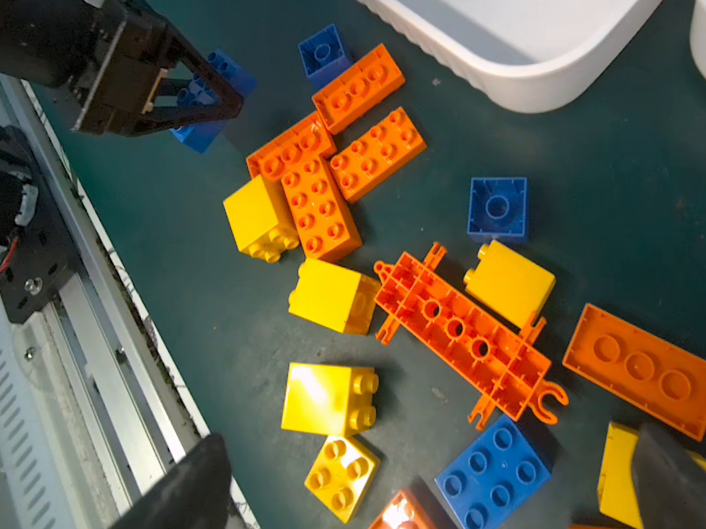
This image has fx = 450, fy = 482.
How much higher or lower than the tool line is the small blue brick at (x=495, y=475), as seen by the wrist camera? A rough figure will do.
12 centimetres down

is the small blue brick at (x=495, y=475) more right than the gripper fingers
Yes

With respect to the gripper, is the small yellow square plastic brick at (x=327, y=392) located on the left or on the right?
Left

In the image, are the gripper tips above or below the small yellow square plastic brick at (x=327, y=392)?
Below

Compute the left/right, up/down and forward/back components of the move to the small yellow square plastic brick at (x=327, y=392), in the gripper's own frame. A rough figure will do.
5 centimetres left; 11 centimetres down; 11 centimetres forward

